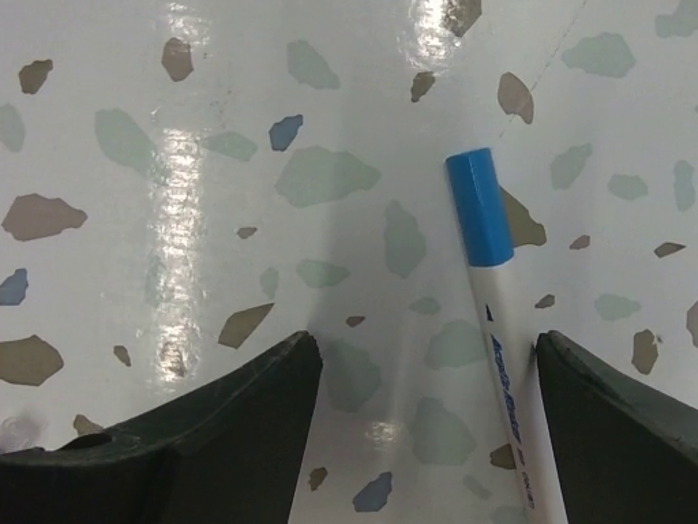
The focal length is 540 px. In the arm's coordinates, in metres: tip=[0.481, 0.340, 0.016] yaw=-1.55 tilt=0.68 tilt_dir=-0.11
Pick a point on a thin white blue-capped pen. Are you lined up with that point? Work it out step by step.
Thin white blue-capped pen: pixel (506, 354)
Where the gripper would land if it went straight down: (421, 336)
Offset right in the image ~ 0.025 m
Offset up in the image ~ -0.007 m
Image right, in the arm's axes = (cos(yaw), sin(yaw)) = (cos(-1.55), sin(-1.55)) = (0.021, -1.000)
Image up, in the arm's axes = (-sin(yaw), cos(yaw)) = (1.000, 0.021)
Move = offset right * image right + offset up * image up = 0.025 * (0.021, -1.000) + (-0.007) * (1.000, 0.021) = (-0.006, -0.025) m
New position = tip + move = (0.481, 0.340) + (-0.006, -0.025) = (0.475, 0.315) m
Distance to move = sqrt((-0.006)**2 + (-0.025)**2) = 0.026 m
Lined up (within 0.02 m)? 0.026 >= 0.02, so no
